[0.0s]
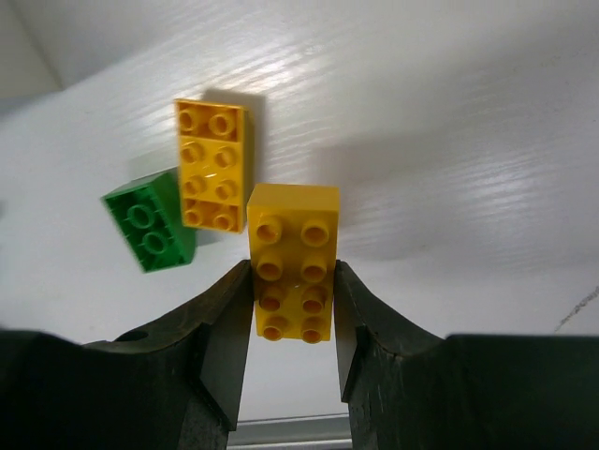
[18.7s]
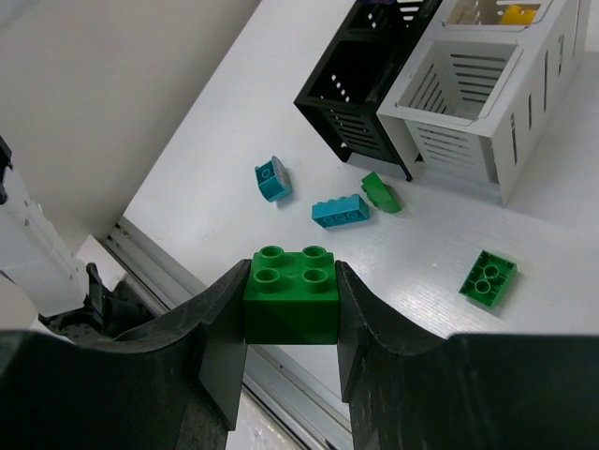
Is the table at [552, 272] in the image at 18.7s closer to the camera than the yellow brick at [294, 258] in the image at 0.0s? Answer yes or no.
No
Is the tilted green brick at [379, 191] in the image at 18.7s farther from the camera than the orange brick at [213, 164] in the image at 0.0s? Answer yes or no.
Yes
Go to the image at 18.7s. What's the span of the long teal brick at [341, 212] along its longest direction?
0.069 meters
